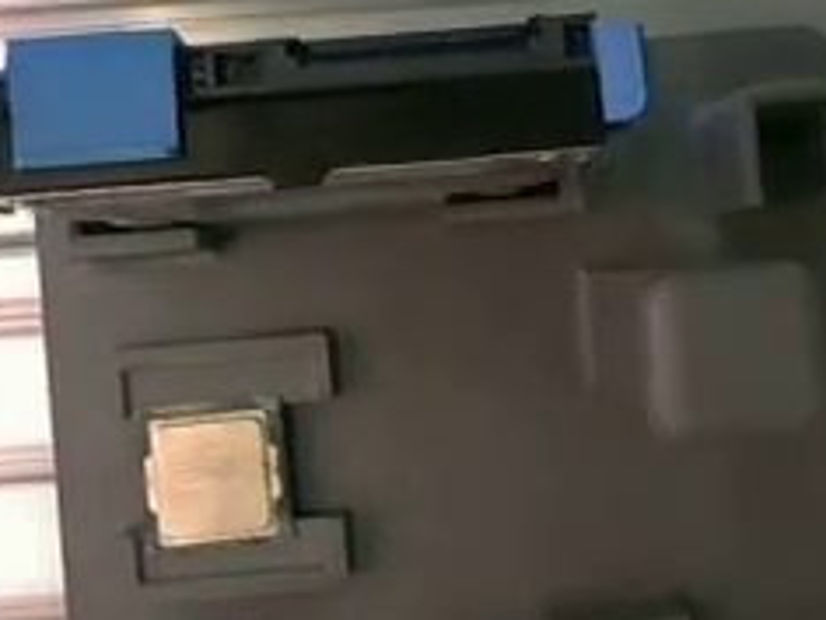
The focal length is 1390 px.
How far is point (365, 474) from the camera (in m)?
0.366
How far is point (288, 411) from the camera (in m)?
0.366
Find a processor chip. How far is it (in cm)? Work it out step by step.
Location: (218, 464)
Endpoints: (147, 482), (283, 472)
Size in pixels = √((283 − 147)² + (482 − 472)²) = 136 px
True size ≈ 3.5 cm
Distance from the camera = focal length × true size / size in pixels = 1390 × 3.5 / 136 = 35.8 cm
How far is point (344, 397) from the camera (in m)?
0.367
